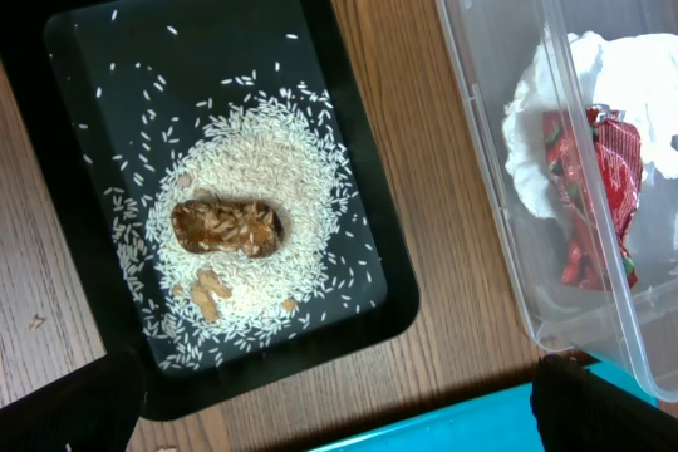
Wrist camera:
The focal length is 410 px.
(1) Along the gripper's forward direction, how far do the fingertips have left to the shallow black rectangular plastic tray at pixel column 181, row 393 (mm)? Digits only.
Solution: 120
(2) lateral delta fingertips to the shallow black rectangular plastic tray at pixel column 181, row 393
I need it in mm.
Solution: left: 103
